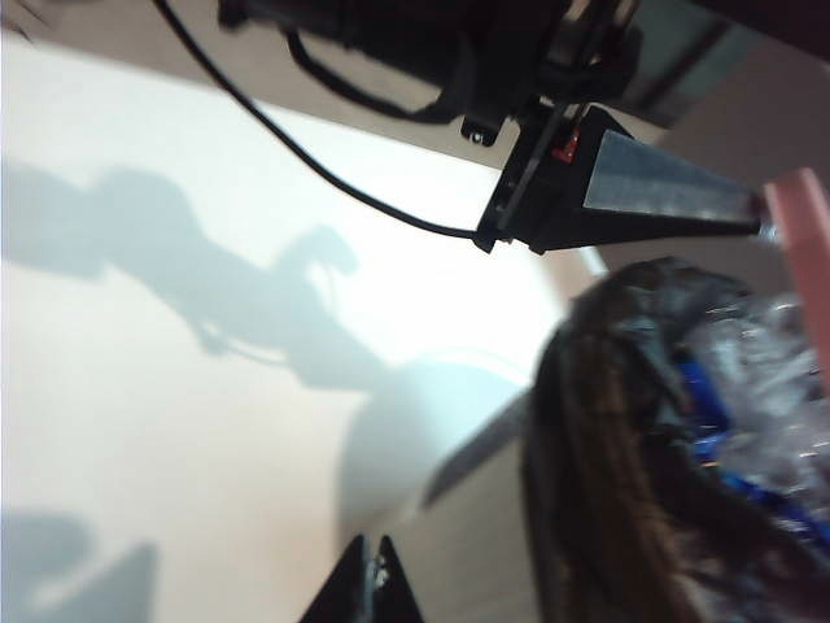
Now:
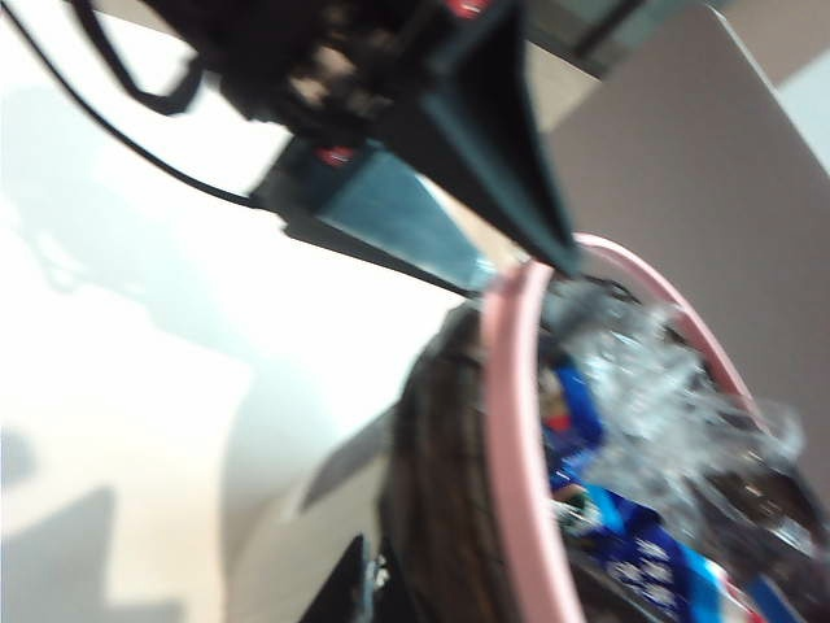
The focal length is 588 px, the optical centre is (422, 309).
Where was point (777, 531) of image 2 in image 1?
out of view
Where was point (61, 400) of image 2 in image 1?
[201, 410]
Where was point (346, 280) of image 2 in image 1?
[441, 311]
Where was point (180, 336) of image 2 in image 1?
[298, 358]
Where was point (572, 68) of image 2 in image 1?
[640, 119]
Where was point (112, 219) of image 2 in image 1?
[237, 254]
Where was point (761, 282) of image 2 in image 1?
out of view
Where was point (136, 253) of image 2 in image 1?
[259, 284]
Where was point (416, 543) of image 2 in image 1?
[571, 498]
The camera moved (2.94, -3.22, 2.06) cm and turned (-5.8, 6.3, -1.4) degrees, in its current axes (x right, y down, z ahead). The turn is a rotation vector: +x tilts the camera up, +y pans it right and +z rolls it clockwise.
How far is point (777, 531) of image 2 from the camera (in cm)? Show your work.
In image 1: out of view, so can't triangulate
Depth by eye ~ 25.0 cm
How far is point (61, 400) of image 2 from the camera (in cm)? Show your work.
In image 1: (201, 410)
Lens distortion: small
With the camera's turn undone = (201, 410) rotated by (5.8, -6.3, 1.4) degrees = (125, 347)
Disparity in x = 125 - 61 = 64 px
Pixels from centre = 125 - 422 = -297 px
Depth = (focal length * move right - pixels from centre * move ahead) / disparity = (588 * 2.94 - (-297) * 2.06) / 64 = (1728.72 - (-611.82)) / 64 = 2340.54 / 64 = 36.6 cm
